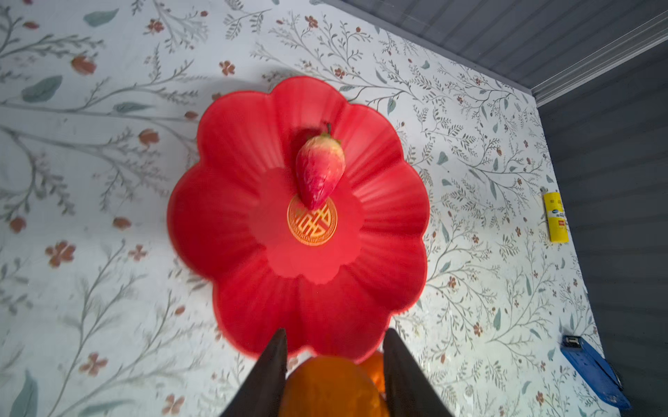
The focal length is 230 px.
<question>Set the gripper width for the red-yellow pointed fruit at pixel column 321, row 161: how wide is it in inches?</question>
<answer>2 inches</answer>
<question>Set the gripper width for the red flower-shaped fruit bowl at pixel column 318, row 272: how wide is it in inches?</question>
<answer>10 inches</answer>
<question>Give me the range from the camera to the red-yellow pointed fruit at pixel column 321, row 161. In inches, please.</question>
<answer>9 inches</answer>
